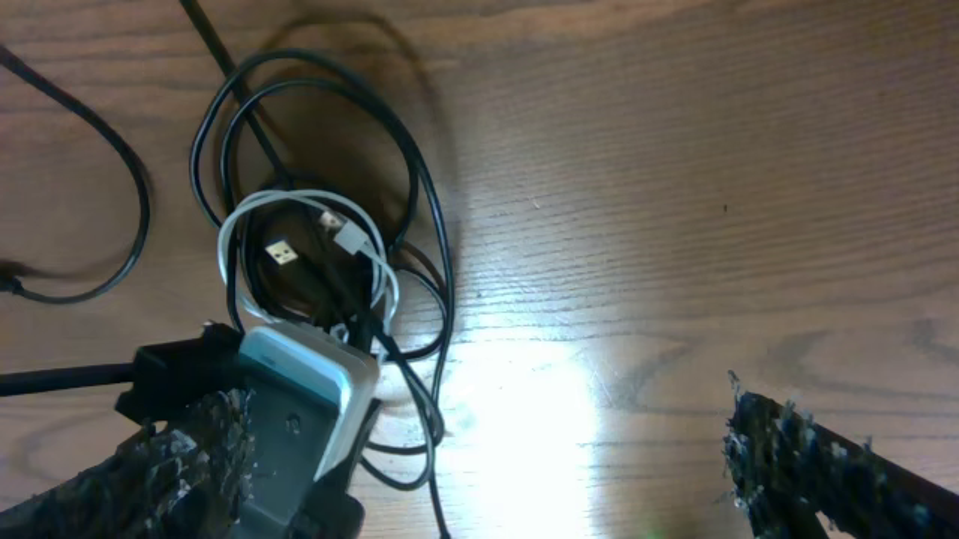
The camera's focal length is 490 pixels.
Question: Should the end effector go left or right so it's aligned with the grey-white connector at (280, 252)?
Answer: That's left.

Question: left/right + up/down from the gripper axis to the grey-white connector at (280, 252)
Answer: Shift 118mm to the left and 42mm down.

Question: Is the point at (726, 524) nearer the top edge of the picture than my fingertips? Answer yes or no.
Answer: No.

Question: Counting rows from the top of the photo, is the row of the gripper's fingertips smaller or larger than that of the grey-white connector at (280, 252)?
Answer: The row number is larger for the gripper's fingertips.

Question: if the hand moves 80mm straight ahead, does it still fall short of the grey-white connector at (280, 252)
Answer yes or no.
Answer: yes

